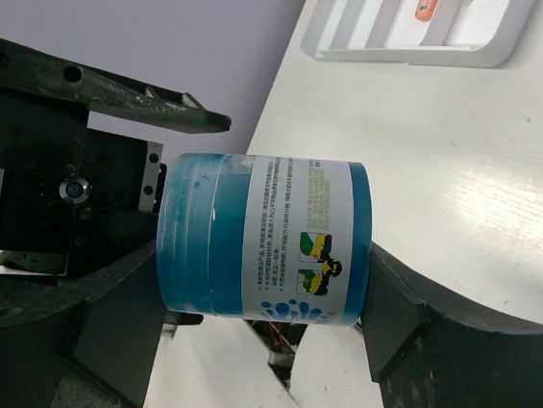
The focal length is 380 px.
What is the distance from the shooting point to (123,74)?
66.3cm

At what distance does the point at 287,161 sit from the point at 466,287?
12.73 inches

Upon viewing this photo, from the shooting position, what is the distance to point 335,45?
0.60 m

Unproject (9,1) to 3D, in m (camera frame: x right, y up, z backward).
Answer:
(-0.389, 0.300, -0.555)

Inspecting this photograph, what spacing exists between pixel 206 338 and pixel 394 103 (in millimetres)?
556

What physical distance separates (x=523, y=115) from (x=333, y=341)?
1.113 ft

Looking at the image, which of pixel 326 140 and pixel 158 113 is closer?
pixel 158 113

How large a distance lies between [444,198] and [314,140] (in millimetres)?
256

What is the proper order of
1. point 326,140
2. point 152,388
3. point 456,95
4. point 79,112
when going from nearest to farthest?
point 79,112, point 456,95, point 326,140, point 152,388

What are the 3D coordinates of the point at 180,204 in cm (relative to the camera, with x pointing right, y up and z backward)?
(-3.0, 0.0, -12.4)

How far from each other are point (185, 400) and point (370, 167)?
59.9 centimetres

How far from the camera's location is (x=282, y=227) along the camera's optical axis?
121 mm

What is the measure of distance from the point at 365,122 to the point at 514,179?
223 mm

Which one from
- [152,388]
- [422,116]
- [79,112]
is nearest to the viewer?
[79,112]

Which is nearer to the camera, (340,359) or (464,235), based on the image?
(464,235)

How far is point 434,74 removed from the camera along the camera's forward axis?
462mm

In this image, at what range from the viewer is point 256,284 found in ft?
0.40

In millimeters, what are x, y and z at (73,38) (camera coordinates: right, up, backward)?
(-323, 269, -609)

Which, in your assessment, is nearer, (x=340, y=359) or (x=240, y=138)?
(x=340, y=359)

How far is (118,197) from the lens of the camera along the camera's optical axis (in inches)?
8.86

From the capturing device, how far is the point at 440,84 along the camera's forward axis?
0.45 meters

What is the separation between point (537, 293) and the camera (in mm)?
328

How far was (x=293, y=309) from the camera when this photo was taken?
0.417 feet
